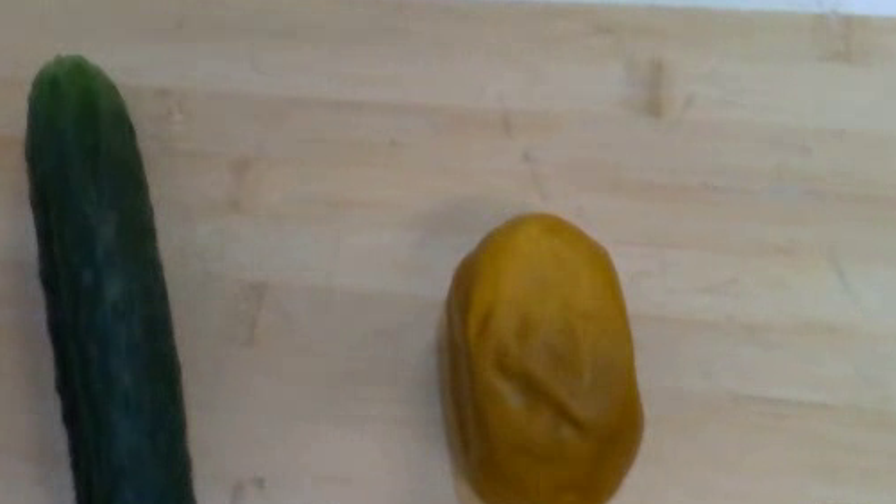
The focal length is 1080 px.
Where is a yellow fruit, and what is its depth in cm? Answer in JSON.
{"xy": [544, 410], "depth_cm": 31.8}
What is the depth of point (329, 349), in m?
0.384
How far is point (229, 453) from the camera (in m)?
0.375
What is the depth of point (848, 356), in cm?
36.1
